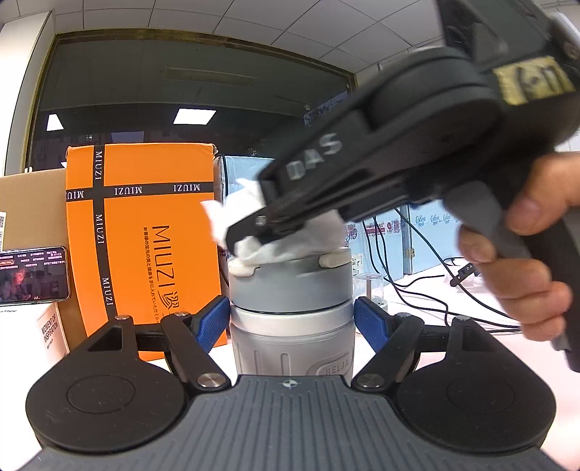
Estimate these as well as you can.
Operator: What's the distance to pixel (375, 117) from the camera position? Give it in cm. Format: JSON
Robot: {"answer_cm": 6.5}
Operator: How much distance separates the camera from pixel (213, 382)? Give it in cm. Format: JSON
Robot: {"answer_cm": 6.0}
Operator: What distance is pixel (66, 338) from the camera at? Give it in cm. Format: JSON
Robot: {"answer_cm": 28.8}
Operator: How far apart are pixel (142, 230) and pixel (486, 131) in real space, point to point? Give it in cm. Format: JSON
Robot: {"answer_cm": 34.8}
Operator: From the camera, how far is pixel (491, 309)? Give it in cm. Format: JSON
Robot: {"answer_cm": 35.8}
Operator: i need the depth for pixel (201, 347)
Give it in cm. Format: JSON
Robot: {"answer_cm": 7.8}
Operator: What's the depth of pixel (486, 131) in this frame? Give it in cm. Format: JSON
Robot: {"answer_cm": 6.4}
